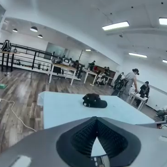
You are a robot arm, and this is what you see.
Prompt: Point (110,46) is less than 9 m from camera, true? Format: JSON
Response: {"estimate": true}

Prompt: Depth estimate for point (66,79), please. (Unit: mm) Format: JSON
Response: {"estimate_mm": 3712}

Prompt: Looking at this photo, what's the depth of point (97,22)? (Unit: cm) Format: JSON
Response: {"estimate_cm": 290.0}

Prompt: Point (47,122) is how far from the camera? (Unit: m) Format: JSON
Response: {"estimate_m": 0.356}

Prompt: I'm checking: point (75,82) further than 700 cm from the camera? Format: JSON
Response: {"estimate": false}

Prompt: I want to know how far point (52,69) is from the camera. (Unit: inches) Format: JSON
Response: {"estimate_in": 97.0}

